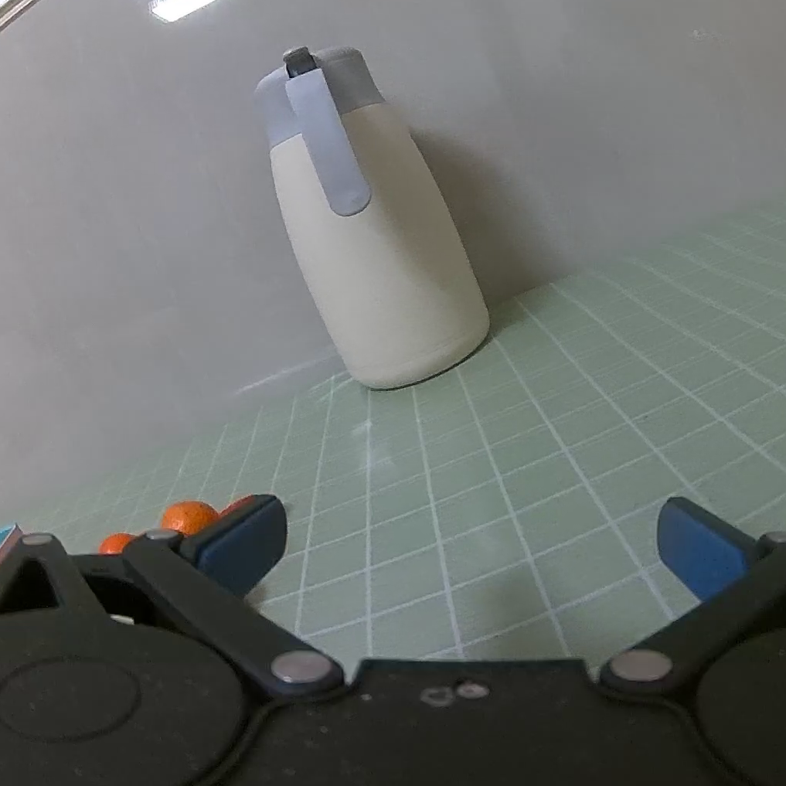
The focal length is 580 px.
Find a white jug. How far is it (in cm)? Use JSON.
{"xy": [373, 236], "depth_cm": 39.7}
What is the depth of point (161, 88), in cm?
45.9
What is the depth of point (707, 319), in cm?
36.0
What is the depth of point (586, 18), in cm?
48.6
